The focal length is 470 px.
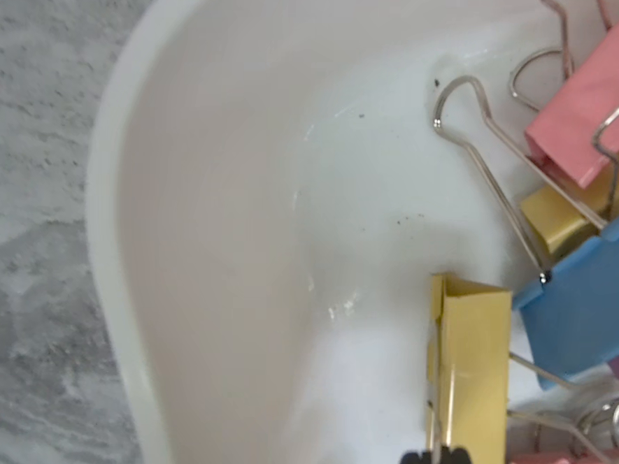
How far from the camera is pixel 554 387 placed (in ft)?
0.422

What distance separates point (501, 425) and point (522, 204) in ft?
0.171

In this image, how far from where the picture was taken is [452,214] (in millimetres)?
130

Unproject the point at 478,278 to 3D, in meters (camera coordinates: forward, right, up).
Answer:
(0.131, 0.049, -0.013)

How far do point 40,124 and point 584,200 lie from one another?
6.18 inches

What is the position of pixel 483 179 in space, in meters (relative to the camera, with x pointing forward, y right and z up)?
(0.126, 0.049, 0.014)

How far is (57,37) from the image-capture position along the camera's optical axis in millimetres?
158

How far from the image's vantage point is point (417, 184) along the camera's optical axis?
0.431 feet

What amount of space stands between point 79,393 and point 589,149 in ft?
0.543

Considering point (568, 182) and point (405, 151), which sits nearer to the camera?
point (568, 182)

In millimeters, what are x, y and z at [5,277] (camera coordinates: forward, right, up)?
(174, -88, -12)

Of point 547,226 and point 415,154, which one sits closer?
point 547,226

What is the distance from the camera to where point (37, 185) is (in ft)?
0.547

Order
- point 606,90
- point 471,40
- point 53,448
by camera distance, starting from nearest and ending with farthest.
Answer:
point 606,90 → point 471,40 → point 53,448

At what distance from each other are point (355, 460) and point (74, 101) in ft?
0.427

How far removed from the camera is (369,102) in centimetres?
13.2

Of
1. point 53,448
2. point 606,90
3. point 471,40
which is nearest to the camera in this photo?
point 606,90

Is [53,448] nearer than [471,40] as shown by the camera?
No

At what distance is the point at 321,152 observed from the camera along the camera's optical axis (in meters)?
0.139

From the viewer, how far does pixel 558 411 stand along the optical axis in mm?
130

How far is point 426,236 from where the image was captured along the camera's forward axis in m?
0.133

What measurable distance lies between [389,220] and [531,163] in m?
0.043

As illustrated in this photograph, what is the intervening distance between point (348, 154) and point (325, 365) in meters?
0.058
